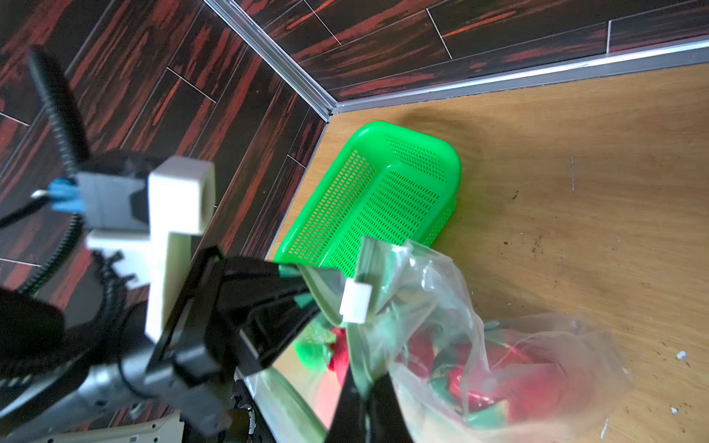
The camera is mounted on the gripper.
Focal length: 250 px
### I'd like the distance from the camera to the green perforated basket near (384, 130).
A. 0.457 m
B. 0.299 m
A

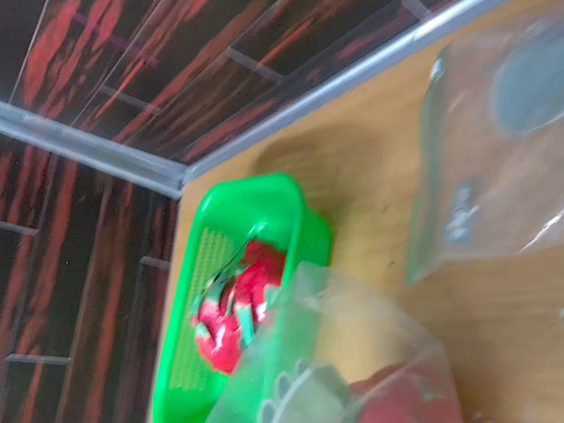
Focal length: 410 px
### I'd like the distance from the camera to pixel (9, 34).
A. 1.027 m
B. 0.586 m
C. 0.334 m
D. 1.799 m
B

